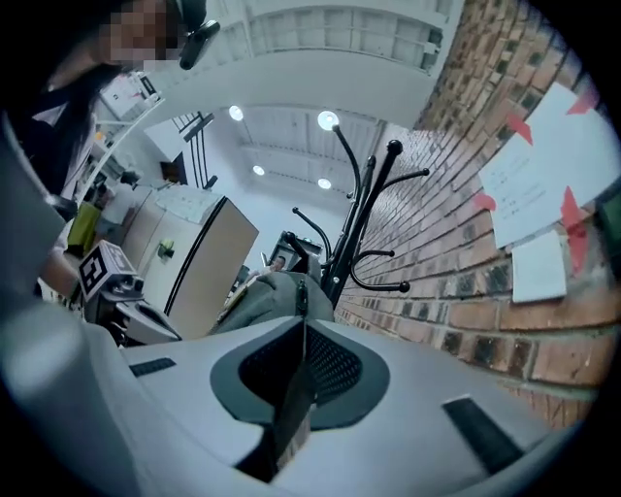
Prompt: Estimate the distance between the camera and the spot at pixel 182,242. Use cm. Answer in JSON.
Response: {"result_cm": 122.2}

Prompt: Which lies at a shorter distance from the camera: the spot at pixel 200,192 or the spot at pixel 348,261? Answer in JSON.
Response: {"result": "spot at pixel 348,261"}

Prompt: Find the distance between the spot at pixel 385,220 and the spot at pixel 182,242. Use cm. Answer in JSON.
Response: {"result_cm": 185.1}

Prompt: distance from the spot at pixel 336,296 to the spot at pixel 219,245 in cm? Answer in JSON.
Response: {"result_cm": 163.2}

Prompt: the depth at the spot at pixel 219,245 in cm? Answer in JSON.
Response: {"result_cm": 150.8}

